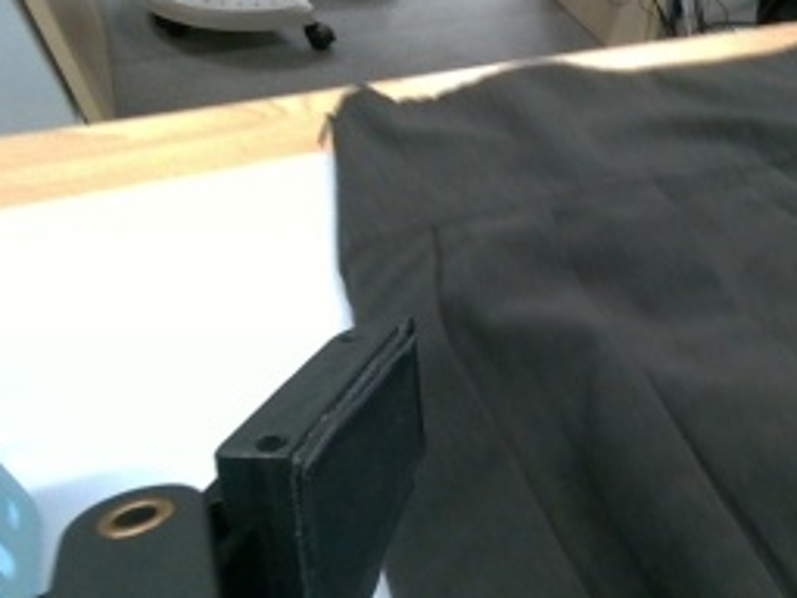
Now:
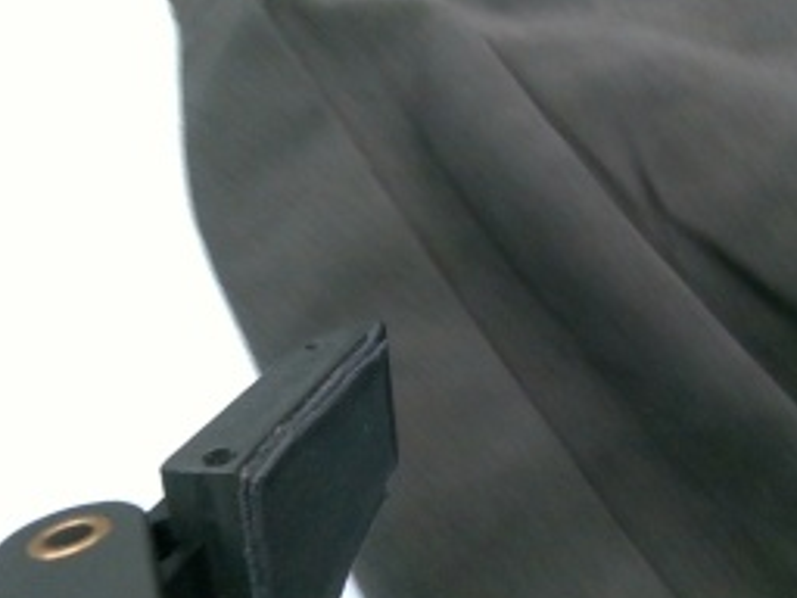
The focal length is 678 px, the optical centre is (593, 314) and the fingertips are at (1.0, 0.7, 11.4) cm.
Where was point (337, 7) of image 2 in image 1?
[508, 328]
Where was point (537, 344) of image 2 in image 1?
out of view
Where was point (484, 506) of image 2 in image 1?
out of view
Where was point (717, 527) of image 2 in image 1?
out of view
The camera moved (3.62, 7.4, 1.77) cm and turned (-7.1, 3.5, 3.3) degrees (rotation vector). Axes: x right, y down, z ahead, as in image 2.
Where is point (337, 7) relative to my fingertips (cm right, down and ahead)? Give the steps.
Same point in image 1: (508, 328)
Lens distortion: small
Without the rotation = (508, 328) rotated by (7.1, -3.5, -3.3) degrees = (464, 250)
Shift in y = 250 - 7 = 243 px
Pixels from centre = 250 - 314 = -64 px
Depth = (focal length · move down - pixels from centre · move ahead) / shift = (678 · 7.4 - (-64) · 1.77) / 243 = (5017.2 - (-113.28)) / 243 = 5130.48 / 243 = 21.1 cm
Right of the camera = (x - centre x) · depth / focal length = (337 - 593) · 21.1 / 678 = -8.0 cm
Down from the camera = (y - centre y) · depth / focal length = (7 - 314) · 21.1 / 678 = -9.6 cm
Offset = (right, down, depth) - fingertips = (-8.0, -9.6, 21.1) - (1.0, 0.7, 11.4) = (-9.0, -10.3, 9.7) cm
Between the fingers? no
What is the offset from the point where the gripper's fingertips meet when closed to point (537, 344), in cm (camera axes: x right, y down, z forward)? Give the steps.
Same point in image 1: out of view, so can't triangulate
Estimated depth ≈ 15.3 cm
Right of the camera = (x - centre x) · depth / focal length = (537 - 593) · 15.3 / 678 = -1.3 cm
Down from the camera = (y - centre y) · depth / focal length = (344 - 314) · 15.3 / 678 = 0.7 cm
Offset = (right, down, depth) - fingertips = (-1.3, 0.7, 15.3) - (1.0, 0.7, 11.4) = (-2.3, 0.0, 3.9) cm
Between the fingers? no
